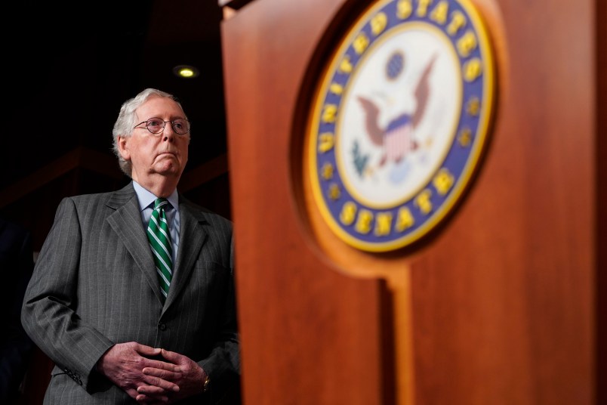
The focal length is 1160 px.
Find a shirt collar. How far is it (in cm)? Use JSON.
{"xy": [151, 197], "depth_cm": 299.5}
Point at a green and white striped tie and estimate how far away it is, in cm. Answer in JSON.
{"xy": [161, 244], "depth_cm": 287.8}
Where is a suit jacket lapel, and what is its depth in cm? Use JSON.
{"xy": [132, 233], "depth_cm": 283.8}
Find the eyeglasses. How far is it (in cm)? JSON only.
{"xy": [160, 125], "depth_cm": 306.1}
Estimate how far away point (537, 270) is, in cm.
159.0
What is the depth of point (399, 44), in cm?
172.5
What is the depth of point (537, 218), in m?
1.59
